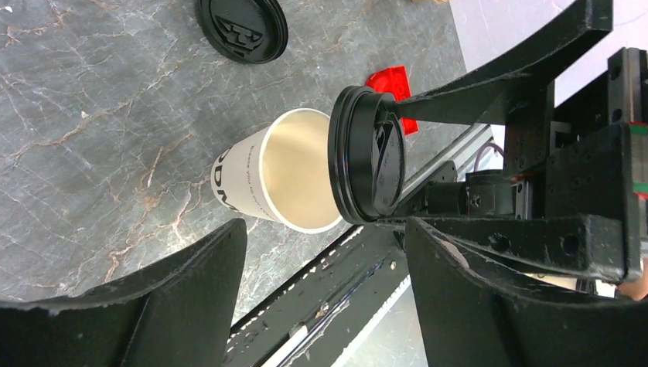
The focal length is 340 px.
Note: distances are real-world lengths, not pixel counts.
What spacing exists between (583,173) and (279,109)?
277mm

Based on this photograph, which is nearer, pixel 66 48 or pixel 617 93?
pixel 617 93

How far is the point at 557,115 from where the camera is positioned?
183 mm

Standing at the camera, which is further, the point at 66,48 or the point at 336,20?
the point at 336,20

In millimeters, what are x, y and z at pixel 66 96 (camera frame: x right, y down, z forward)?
(-182, -61, 236)

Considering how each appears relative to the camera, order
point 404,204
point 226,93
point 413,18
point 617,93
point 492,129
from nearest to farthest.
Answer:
point 617,93, point 226,93, point 404,204, point 413,18, point 492,129

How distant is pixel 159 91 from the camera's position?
277 mm

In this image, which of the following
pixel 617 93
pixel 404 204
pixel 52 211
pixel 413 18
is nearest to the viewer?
pixel 617 93

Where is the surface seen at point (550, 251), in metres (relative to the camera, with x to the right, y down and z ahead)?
(0.091, 0.027, 0.132)

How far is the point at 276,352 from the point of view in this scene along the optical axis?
0.338 meters

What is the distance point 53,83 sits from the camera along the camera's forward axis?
0.232 meters

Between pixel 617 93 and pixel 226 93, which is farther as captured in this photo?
pixel 226 93

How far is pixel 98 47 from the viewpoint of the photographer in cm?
25.0

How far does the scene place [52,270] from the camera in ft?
0.743

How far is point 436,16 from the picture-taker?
0.590 m

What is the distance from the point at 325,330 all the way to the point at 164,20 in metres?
0.349

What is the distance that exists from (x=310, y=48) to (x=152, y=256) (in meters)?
0.276

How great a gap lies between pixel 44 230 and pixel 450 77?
61.9cm

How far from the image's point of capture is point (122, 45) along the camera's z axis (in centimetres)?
26.1

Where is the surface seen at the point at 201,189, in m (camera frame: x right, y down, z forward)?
(-0.108, 0.006, 0.297)

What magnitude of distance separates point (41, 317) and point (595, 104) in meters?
0.213

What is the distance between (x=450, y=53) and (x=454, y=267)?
0.627 meters

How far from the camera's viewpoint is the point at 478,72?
189mm
